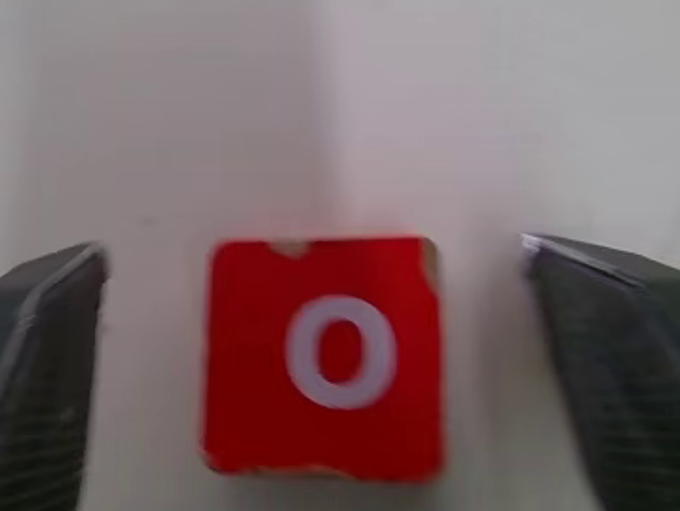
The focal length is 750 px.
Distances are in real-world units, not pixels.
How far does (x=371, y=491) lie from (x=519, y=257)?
0.121 feet

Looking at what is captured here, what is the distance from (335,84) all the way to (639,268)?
51mm

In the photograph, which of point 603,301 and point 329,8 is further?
point 329,8

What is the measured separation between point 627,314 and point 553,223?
0.028 meters

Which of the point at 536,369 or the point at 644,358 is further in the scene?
the point at 536,369

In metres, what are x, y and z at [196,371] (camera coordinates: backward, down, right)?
(-0.105, 0.016, -0.020)

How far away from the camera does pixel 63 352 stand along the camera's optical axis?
8.0 cm

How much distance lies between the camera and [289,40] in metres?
0.116

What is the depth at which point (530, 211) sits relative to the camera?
10.7 centimetres

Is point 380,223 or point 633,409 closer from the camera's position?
point 633,409

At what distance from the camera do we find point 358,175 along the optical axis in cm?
11.0

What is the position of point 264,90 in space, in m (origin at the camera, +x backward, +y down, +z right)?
(-0.114, -0.026, -0.012)

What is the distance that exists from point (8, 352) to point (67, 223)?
0.049 m

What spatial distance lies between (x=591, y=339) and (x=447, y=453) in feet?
0.083

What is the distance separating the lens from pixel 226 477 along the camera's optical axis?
101 millimetres

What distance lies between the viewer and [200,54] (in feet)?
0.382

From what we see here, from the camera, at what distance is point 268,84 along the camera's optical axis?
0.115m

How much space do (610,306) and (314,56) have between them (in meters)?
0.057

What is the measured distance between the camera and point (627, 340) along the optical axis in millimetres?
81

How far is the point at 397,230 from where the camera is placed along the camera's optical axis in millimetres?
108

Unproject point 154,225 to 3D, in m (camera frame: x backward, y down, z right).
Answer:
(-0.111, -0.005, -0.028)
